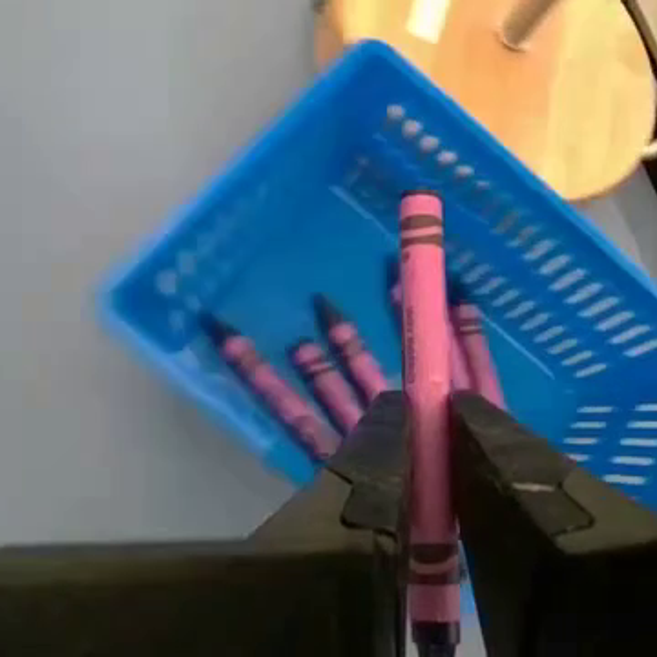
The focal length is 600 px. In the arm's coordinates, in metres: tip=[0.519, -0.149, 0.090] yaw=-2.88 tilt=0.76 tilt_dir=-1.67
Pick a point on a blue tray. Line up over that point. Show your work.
Blue tray: pixel (245, 291)
Where the gripper would land: (314, 474)
Error right in the image ~ -0.026 m
Error up in the image ~ 0.057 m
Image right, in the arm's axes = (cos(yaw), sin(yaw)) = (cos(-2.88), sin(-2.88)) = (-0.966, -0.259)
Image up, in the arm's axes = (-sin(yaw), cos(yaw)) = (0.259, -0.966)
Move = error right * image right + error up * image up = -0.026 * (-0.966, -0.259) + 0.057 * (0.259, -0.966) = (0.040, -0.048) m
New position = tip + move = (0.519, -0.149) + (0.040, -0.048) = (0.559, -0.197) m
Distance to move = sqrt(0.040**2 + (-0.048)**2) = 0.062 m
Lined up before moving (within 0.02 m)? 0.062 >= 0.02, so no
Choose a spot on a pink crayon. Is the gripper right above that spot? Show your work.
Pink crayon: pixel (417, 312)
Where the gripper would land: (314, 474)
Error right in the image ~ -0.004 m
Error up in the image ~ 0.019 m
Image right, in the arm's axes = (cos(yaw), sin(yaw)) = (cos(-2.88), sin(-2.88)) = (-0.966, -0.259)
Image up, in the arm's axes = (-sin(yaw), cos(yaw)) = (0.259, -0.966)
Move = error right * image right + error up * image up = -0.004 * (-0.966, -0.259) + 0.019 * (0.259, -0.966) = (0.009, -0.017) m
New position = tip + move = (0.519, -0.149) + (0.009, -0.017) = (0.528, -0.166) m
Distance to move = sqrt(0.009**2 + (-0.017)**2) = 0.019 m
Lined up (within 0.02 m)? 0.019 < 0.02, so yes
